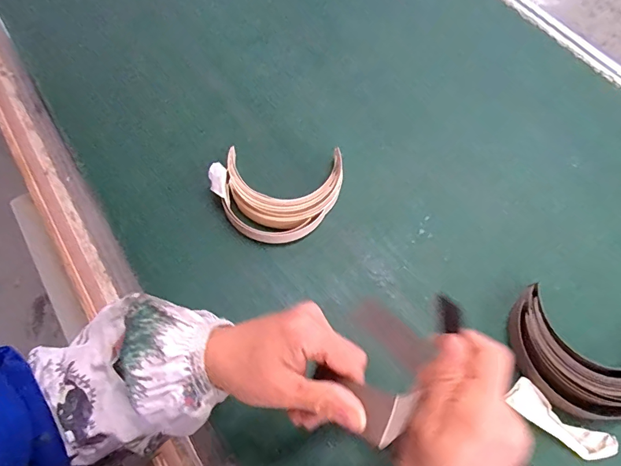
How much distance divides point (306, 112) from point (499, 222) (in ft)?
1.036

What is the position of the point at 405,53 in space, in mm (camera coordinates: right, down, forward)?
(161, -305, 691)

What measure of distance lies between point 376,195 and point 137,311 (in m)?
0.360

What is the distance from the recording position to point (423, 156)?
60.3 centimetres

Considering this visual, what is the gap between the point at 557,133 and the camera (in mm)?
633

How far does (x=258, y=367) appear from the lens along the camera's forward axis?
0.837 feet

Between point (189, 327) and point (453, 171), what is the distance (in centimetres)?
45.2

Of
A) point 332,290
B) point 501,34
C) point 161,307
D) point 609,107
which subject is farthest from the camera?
point 501,34

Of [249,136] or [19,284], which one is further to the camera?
[19,284]

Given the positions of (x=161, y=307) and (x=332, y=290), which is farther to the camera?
(x=332, y=290)

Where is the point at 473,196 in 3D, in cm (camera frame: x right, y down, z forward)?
(23.2, -5.1, 57.9)

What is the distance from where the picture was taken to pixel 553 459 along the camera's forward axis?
16.73 inches

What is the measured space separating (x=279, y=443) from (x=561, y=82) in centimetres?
70.1

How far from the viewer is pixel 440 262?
1.740ft

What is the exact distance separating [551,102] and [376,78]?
0.947 ft

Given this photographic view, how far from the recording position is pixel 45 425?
0.976 ft

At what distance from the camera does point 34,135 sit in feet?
1.838

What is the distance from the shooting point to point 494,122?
641mm

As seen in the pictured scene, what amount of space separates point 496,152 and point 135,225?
1.758 feet

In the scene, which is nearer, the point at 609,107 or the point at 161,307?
the point at 161,307

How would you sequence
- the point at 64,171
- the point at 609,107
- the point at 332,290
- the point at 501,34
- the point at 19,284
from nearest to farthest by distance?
the point at 332,290
the point at 64,171
the point at 609,107
the point at 501,34
the point at 19,284

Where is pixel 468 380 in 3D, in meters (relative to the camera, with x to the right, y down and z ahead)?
(0.093, 0.087, 0.240)

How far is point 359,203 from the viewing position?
551 millimetres
